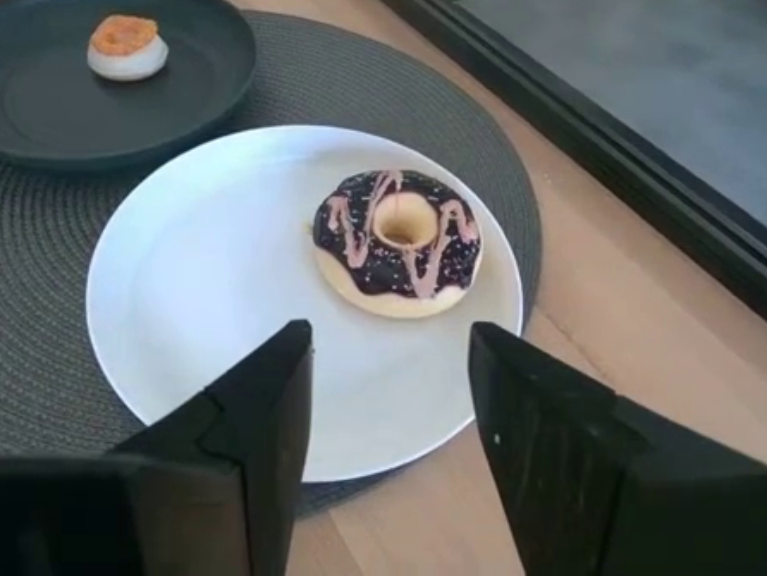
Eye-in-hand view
From the look of it, the chocolate donut near [396, 239] is 10.6 inches from the camera.
Aiming the tool tip at the orange mini donut near [124, 47] without moving forward requires 5.5 inches left and 2.5 inches up.
The lateral shift required before the jaws line up with the chocolate donut near [396, 239] is 0.7 inches right.
To reach the black plate near [12, 85], the hand has to go left.
In the photo, the white plate near [200, 301] is found to the left of the gripper.
Along where the gripper points, the separation between its tips and the white plate near [200, 301] is 5.5 inches.
